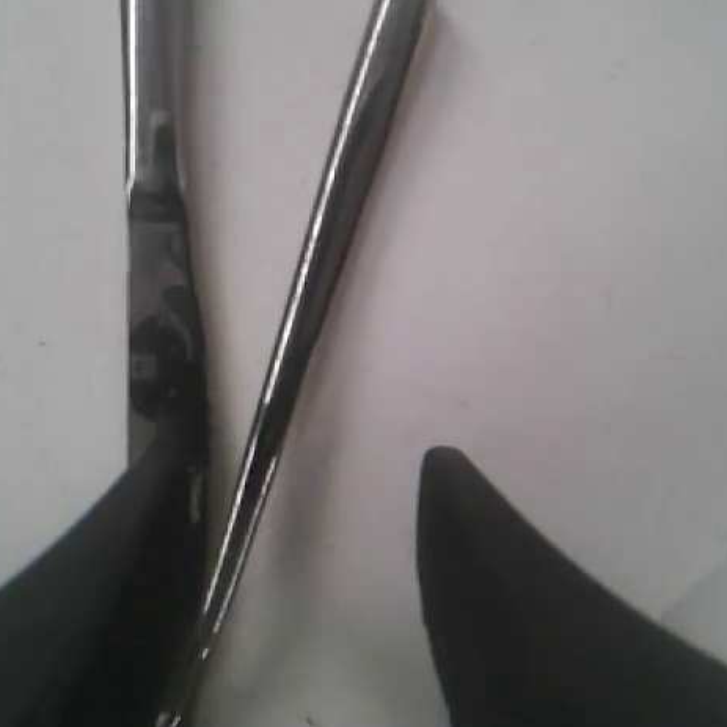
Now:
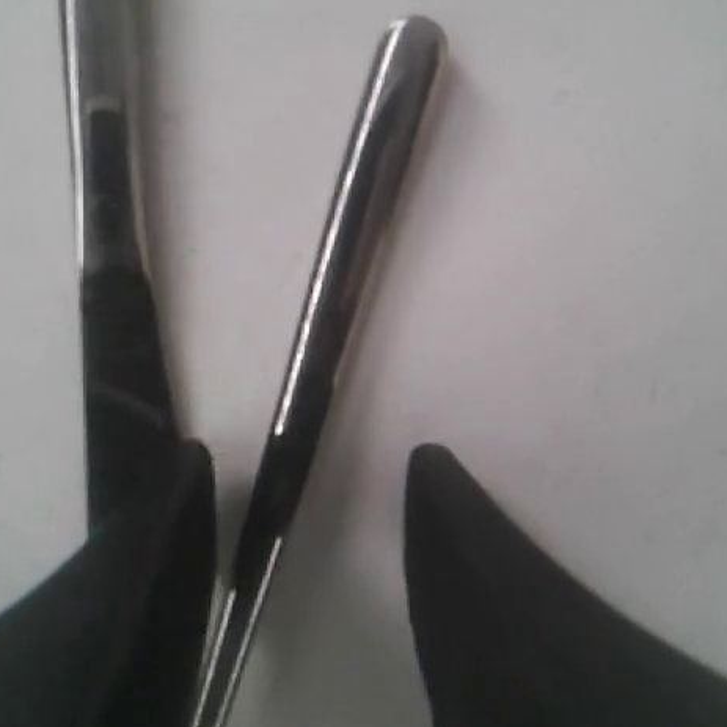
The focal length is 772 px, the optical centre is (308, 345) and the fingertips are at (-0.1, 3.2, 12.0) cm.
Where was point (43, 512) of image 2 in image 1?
[87, 397]
